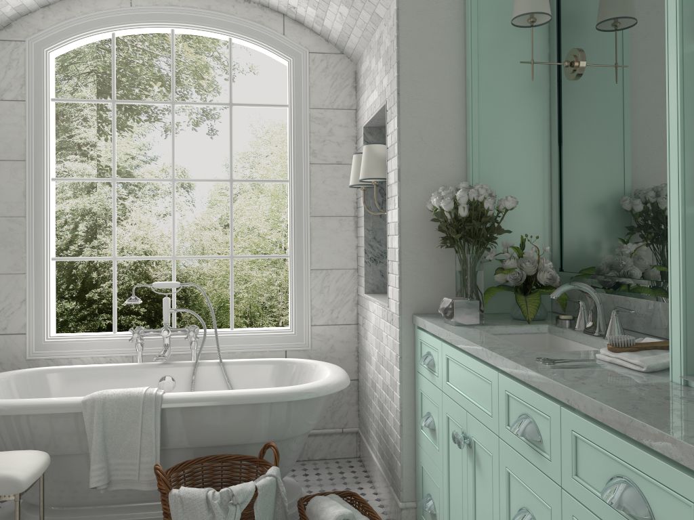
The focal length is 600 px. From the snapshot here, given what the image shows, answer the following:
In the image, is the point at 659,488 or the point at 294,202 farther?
the point at 294,202

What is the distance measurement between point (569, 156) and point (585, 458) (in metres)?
1.78

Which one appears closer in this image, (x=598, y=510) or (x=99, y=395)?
(x=598, y=510)

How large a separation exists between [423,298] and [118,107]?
23.8 ft

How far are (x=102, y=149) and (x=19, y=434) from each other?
6.63 meters

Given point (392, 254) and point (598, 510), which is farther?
point (392, 254)

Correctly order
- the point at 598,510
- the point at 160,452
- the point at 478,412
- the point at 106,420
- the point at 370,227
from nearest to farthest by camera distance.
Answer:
1. the point at 598,510
2. the point at 478,412
3. the point at 106,420
4. the point at 160,452
5. the point at 370,227

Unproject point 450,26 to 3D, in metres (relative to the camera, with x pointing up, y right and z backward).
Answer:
(1.05, 0.52, -3.04)

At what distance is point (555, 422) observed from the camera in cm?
158

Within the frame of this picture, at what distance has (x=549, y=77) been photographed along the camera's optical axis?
10.0ft

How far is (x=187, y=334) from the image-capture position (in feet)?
12.6

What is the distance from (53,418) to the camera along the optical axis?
9.48 ft

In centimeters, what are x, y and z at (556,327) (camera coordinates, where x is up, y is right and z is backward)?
(-39, 89, -255)

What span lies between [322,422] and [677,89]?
3.25 meters

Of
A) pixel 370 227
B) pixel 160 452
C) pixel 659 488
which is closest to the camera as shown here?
pixel 659 488

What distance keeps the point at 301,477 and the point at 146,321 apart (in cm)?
570

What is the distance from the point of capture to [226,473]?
9.46ft

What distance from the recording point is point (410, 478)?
2988 millimetres

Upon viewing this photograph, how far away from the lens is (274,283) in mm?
9162

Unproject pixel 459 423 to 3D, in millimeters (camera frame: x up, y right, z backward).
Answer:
(-732, 437, -2328)

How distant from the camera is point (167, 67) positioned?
8.95 m

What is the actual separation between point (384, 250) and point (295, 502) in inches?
62.8

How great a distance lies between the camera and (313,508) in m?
2.70
